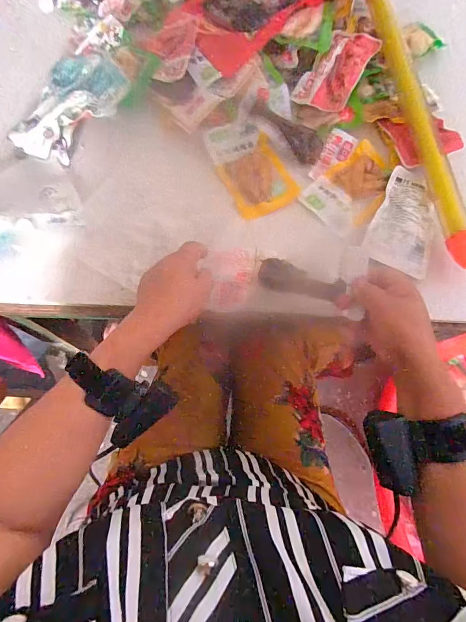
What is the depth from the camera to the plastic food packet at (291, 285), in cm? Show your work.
Opposite edges: (206, 307), (363, 311)
True size parallel to the image plane ≈ 17.7 cm
Size in the image = √((363 − 206)² + (311 − 307)²) = 157 px
Focal length ≈ 350 px
Depth = focal length × true size ÷ size in the image = 350 × 17.7 ÷ 157 = 39.5 cm
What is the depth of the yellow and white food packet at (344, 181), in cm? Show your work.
Opposite edges: (318, 219), (385, 162)
True size parallel to the image plane ≈ 11.5 cm
Size in the image = √((385 − 318)² + (219 − 162)²) = 88 px
Depth = focal length × true size ÷ size in the image = 350 × 11.5 ÷ 88 = 45.7 cm
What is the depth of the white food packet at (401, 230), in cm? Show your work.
Opposite edges: (421, 175), (382, 264)
True size parallel to the image plane ≈ 12.0 cm
Size in the image = √((421 − 382)² + (264 − 175)²) = 97 px
Depth = focal length × true size ÷ size in the image = 350 × 12.0 ÷ 97 = 43.3 cm
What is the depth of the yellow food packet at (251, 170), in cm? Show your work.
Opposite edges: (227, 124), (275, 212)
True size parallel to the image plane ≈ 13.1 cm
Size in the image = √((275 − 227)² + (212 − 124)²) = 100 px
Depth = focal length × true size ÷ size in the image = 350 × 13.1 ÷ 100 = 45.9 cm
